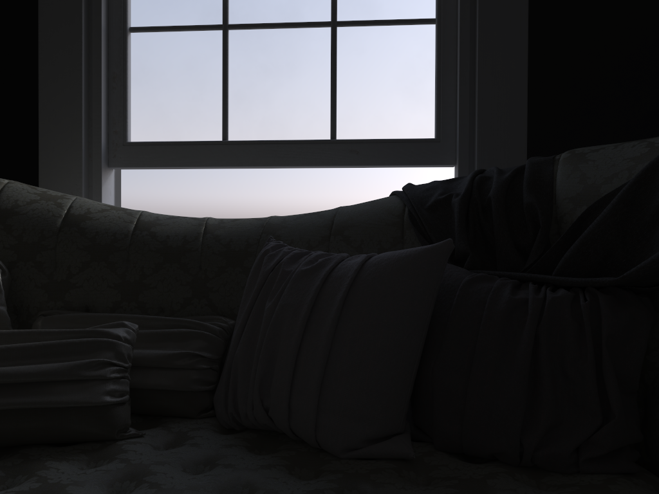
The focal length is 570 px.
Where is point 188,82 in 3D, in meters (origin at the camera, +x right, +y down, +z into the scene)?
(-0.56, -0.70, 2.26)

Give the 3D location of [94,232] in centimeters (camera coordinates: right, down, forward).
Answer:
(-68, -8, 165)

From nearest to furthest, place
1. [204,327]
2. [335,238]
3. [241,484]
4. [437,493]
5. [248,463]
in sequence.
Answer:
[437,493], [241,484], [248,463], [204,327], [335,238]

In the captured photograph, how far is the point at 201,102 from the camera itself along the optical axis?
2259 millimetres

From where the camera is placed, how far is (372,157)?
2177mm

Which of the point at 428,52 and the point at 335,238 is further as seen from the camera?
the point at 428,52

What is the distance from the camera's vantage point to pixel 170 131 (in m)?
2.27

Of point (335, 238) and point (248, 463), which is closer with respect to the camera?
point (248, 463)

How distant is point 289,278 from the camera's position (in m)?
1.31

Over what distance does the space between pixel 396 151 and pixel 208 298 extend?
0.99 metres

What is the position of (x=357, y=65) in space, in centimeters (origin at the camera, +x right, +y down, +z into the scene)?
(11, -74, 221)

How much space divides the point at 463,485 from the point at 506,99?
1499 mm

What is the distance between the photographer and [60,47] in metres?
2.19

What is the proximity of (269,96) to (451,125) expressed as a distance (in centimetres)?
71

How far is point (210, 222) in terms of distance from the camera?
173 cm

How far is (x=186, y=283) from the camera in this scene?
1.59 metres

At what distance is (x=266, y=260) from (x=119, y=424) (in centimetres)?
49

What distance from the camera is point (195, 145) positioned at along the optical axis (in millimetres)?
2235

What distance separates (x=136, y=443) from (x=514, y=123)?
5.34 feet

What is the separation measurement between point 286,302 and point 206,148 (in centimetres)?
118

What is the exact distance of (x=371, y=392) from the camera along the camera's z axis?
113 cm

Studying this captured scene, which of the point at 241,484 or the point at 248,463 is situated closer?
the point at 241,484

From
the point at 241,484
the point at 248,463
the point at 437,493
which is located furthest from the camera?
the point at 248,463
